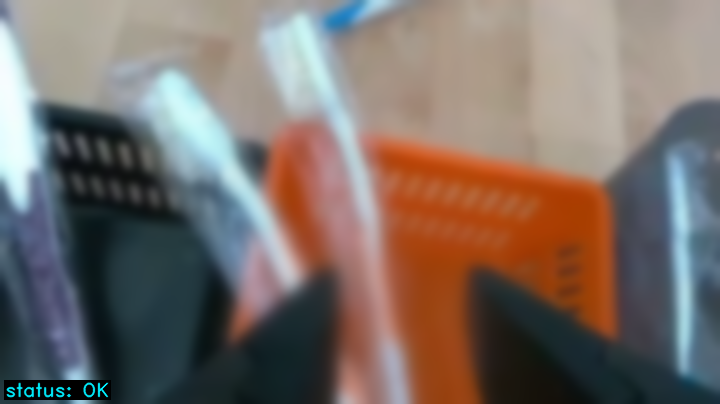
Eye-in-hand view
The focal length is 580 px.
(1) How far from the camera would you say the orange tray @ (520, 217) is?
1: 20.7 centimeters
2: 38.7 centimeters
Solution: 1
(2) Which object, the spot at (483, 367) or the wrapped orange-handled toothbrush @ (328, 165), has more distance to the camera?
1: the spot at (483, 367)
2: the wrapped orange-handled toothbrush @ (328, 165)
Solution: 2
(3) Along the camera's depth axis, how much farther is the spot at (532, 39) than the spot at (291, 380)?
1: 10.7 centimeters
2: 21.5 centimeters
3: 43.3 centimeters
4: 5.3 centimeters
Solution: 2
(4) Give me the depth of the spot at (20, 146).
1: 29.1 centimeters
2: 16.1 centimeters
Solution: 2
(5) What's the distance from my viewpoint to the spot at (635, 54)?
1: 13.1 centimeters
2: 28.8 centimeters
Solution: 2
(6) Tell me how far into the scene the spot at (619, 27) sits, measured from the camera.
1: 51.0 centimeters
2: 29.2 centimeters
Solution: 2
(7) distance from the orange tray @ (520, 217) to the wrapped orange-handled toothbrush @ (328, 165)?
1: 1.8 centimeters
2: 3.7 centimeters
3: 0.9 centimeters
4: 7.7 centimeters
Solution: 4
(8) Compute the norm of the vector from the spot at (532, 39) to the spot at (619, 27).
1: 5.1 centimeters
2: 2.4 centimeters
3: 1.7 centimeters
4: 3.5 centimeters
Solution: 1
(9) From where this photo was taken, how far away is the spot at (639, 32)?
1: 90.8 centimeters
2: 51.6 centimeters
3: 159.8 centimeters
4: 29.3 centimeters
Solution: 4
